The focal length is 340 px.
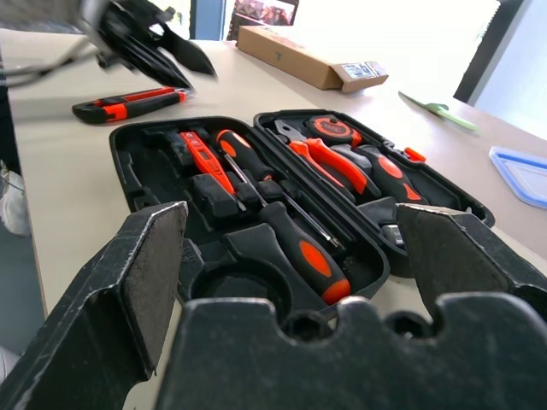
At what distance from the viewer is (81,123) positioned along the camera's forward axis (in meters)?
0.36

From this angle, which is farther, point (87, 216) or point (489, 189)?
point (489, 189)

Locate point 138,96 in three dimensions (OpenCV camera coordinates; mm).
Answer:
(-154, -126, 394)

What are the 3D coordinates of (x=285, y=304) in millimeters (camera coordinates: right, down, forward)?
(9, 61, 201)

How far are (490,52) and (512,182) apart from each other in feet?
2.24

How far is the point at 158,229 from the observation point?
0.255 feet

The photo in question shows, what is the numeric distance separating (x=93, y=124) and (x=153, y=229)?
1.142 feet

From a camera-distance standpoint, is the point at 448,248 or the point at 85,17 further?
the point at 85,17

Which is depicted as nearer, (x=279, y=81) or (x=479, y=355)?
(x=479, y=355)

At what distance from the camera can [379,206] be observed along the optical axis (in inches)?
11.60

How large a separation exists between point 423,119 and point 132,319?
25.19 inches

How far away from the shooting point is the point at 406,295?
23.6 centimetres

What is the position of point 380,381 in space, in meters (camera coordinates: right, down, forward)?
(0.014, 0.022, 0.041)

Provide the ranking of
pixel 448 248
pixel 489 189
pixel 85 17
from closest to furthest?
1. pixel 448 248
2. pixel 85 17
3. pixel 489 189

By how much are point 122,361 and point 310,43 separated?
762 millimetres

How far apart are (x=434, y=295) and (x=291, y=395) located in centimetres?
5.4

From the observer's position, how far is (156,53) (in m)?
0.37

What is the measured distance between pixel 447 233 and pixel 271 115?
32.8cm

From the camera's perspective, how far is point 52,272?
8.17 inches

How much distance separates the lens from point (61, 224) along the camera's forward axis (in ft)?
0.79

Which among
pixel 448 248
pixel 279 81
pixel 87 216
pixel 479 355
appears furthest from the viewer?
pixel 279 81

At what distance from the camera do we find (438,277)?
7.9 centimetres

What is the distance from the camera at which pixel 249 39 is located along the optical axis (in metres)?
0.71
